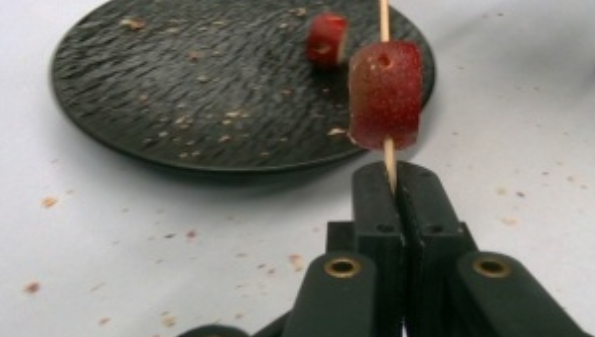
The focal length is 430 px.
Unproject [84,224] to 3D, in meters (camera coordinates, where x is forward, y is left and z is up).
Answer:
(0.190, 0.088, -0.024)

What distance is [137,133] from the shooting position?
0.20m

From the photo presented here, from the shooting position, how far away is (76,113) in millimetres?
206

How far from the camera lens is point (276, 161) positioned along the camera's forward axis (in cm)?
18.6

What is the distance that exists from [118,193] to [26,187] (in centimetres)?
4.0

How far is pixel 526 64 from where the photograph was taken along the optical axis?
0.29 metres

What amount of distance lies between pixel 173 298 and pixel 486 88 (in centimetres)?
22.0

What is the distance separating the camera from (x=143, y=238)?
18.5cm

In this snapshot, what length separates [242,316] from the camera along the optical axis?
16.1 cm

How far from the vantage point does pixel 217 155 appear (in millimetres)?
191

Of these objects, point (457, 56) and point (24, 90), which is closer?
point (24, 90)

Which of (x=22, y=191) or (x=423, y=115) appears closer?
(x=22, y=191)

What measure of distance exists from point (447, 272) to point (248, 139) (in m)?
0.15

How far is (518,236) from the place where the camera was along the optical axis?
0.603 feet

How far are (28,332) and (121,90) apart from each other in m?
0.12

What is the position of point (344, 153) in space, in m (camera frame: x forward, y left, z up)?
(0.190, -0.021, 0.007)

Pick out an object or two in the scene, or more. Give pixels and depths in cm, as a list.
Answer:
- red chunk (383,94): 9.7 cm

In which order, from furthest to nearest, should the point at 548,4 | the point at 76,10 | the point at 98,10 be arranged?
the point at 548,4 → the point at 76,10 → the point at 98,10
